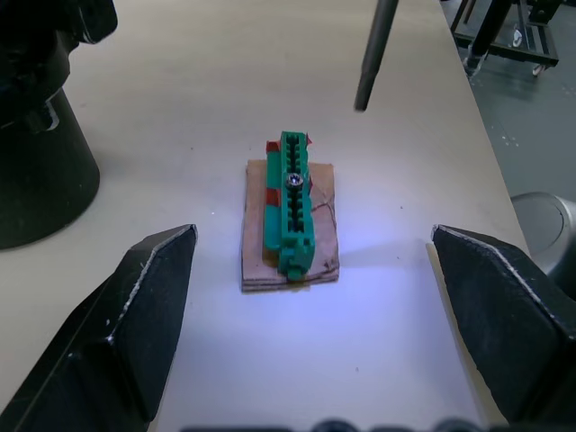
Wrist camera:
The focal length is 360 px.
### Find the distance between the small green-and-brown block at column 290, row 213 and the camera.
9.8 cm

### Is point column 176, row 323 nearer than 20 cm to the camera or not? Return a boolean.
true

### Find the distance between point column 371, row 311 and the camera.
9.5 cm

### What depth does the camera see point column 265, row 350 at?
8.7 cm

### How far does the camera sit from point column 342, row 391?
8.1 cm

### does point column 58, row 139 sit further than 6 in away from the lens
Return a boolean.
false

